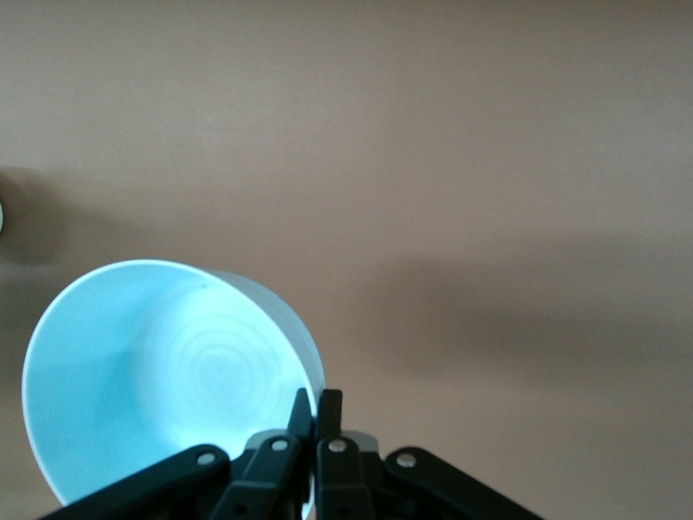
Is pixel column 138, row 321 nearer than 0.26 m to the camera or not? True or false?
true
Depth-wise, which is further back, pixel column 619, row 488 or pixel column 167, row 376?
pixel column 619, row 488
please estimate depth for pixel column 155, row 192
0.468 m
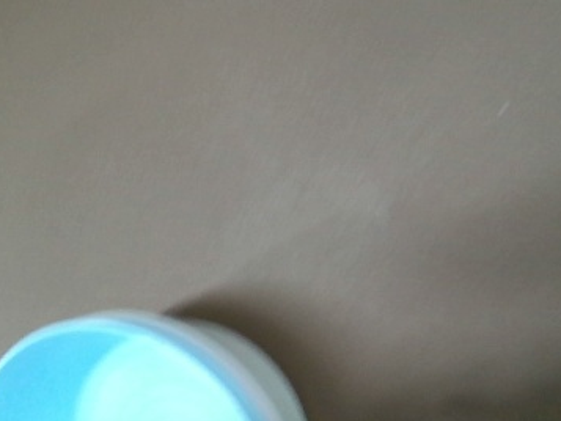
Is pixel column 44, row 214 nearer than 0.6 m to the camera or not? True or false?
true
Depth-wise, which is further back, pixel column 27, row 187 or pixel column 96, row 395?
pixel column 27, row 187
please estimate depth for pixel column 106, row 200
0.257 m
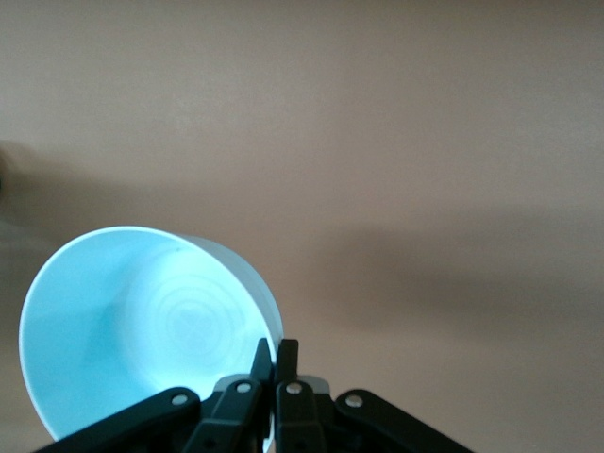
Is pixel column 65, row 213 nearer than 0.3 m to the camera or not? True or false?
false
Depth-wise, which is further back, pixel column 122, row 435 or pixel column 345, row 193?
pixel column 345, row 193
please estimate depth for pixel column 228, row 241
0.467 m
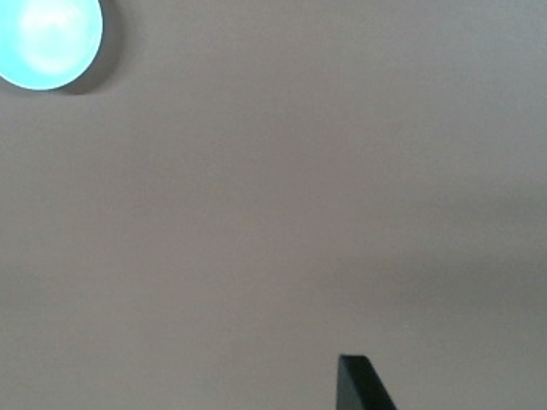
Is pixel column 273, row 9 nearer than 1.2 m to the camera or not? True or false?
true
please estimate depth for pixel column 51, row 343
0.622 m
